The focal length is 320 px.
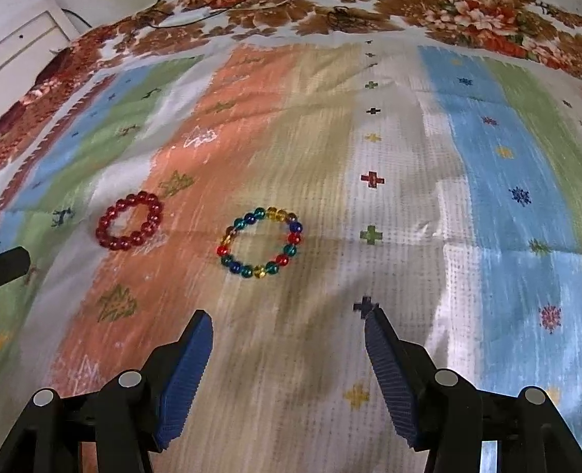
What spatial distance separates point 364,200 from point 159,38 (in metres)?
0.719

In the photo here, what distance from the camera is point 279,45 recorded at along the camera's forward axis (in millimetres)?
480

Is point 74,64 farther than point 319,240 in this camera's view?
Yes

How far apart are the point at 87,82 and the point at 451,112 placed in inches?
29.54

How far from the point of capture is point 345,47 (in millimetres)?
443

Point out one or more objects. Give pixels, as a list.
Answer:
- multicoloured glass-bead bracelet (260, 242)
- red bracelet (130, 221)

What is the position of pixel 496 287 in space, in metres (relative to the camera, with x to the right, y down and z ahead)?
(0.143, 0.035, 0.187)

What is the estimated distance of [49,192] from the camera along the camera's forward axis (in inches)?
13.21

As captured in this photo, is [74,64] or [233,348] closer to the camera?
[233,348]

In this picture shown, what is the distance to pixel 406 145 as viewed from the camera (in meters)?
0.280

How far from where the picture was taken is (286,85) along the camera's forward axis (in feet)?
1.267

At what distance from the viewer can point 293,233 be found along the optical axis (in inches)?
9.36

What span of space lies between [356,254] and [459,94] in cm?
28.3

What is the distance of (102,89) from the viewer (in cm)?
52.5

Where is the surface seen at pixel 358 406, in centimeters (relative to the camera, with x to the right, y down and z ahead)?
(3.8, 9.8, 16.1)

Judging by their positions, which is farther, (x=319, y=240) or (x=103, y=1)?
(x=103, y=1)

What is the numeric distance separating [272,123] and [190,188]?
11.8 centimetres

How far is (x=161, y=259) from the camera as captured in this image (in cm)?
24.8
